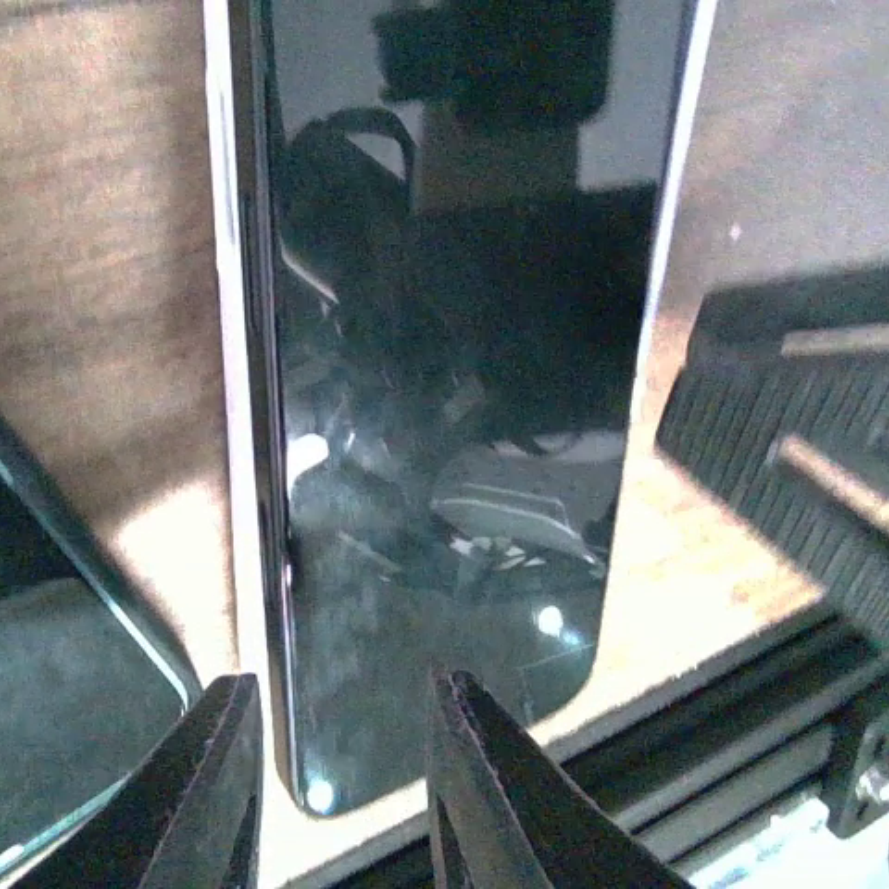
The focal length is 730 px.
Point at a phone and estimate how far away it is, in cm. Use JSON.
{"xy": [434, 213], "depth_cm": 10.0}
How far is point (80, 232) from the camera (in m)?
0.098
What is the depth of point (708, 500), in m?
0.177
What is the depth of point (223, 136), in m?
0.100
